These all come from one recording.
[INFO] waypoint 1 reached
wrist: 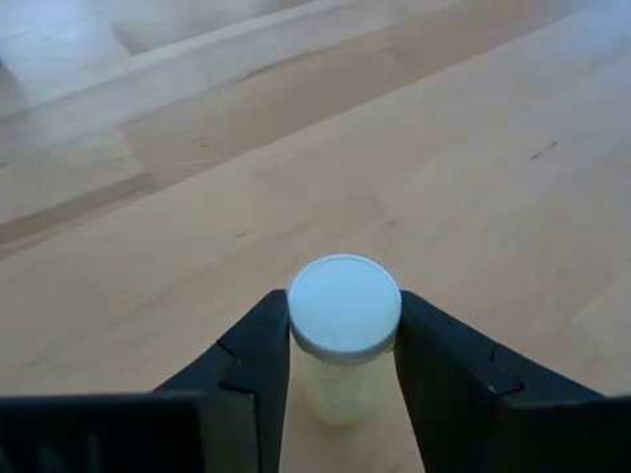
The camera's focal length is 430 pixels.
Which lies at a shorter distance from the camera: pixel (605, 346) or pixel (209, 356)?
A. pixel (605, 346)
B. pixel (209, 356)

B

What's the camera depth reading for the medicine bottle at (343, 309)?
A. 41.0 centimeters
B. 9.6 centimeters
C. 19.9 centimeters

B

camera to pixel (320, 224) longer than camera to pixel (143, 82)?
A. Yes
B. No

B

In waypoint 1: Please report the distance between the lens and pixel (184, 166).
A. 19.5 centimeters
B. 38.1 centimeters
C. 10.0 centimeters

A

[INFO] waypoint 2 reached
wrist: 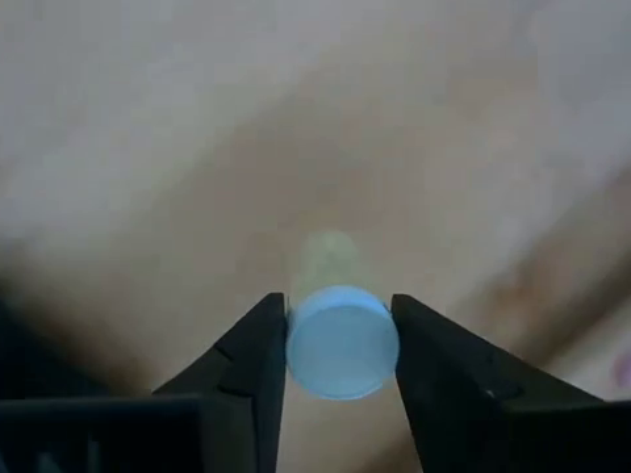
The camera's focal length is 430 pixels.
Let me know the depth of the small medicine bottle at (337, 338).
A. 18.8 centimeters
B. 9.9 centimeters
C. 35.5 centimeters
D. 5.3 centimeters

B

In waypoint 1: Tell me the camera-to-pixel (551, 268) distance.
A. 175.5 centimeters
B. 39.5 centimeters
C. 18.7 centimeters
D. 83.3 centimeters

C

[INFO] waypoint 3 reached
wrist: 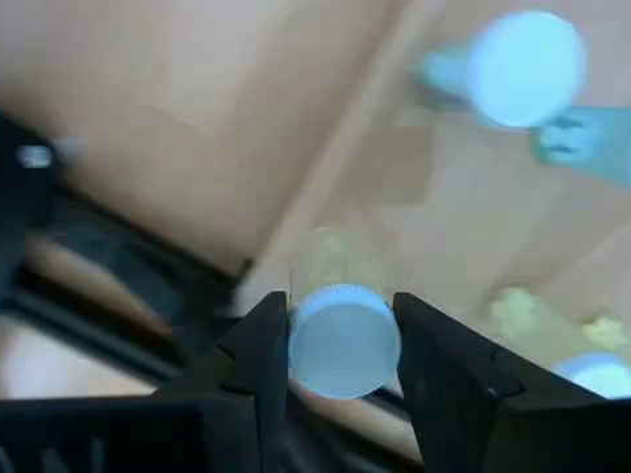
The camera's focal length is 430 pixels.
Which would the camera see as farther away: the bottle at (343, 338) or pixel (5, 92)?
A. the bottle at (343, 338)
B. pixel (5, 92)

B

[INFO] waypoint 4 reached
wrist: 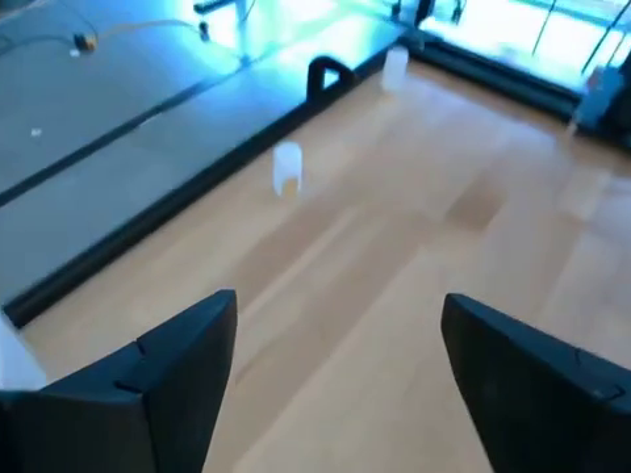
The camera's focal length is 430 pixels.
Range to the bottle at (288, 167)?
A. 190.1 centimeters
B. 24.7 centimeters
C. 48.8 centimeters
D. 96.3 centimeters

C

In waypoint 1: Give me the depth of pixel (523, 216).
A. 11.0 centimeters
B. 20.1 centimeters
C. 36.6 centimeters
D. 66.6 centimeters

B

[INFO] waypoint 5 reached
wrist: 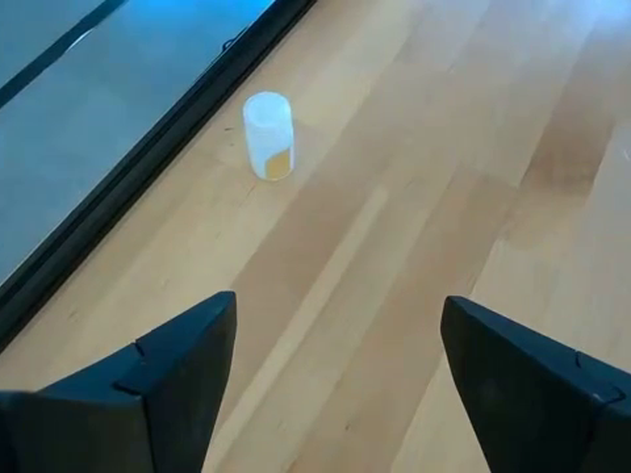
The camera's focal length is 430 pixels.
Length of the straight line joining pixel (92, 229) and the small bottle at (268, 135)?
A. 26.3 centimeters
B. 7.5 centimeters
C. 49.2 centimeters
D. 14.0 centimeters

D

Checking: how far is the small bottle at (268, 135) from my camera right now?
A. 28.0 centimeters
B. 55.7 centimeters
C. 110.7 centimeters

A

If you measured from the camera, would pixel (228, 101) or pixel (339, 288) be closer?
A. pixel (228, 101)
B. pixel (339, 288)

B

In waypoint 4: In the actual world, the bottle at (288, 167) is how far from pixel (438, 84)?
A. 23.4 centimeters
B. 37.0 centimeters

B

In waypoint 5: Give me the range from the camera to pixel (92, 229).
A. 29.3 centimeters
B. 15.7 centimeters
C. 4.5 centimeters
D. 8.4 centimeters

A

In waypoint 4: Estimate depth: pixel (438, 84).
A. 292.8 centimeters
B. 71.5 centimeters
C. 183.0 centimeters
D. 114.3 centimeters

B

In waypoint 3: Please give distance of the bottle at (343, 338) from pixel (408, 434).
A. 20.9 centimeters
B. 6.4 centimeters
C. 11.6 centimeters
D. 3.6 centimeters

A

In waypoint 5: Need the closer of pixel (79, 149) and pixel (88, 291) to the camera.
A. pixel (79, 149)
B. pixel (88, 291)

B

